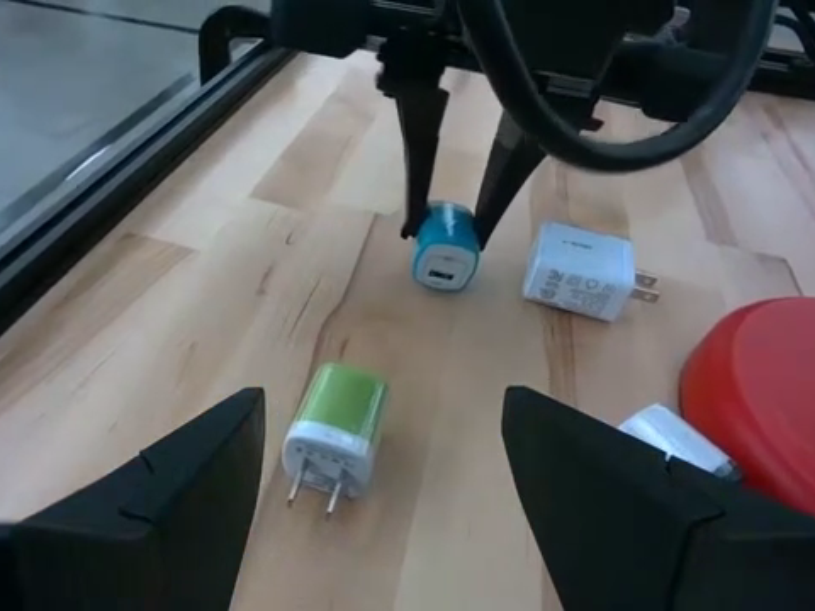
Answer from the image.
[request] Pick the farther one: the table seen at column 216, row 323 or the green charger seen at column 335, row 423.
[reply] table
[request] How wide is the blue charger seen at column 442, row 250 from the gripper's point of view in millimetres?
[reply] 30
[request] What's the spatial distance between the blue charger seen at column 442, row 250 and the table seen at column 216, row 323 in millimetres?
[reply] 107
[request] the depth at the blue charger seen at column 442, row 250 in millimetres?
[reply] 251
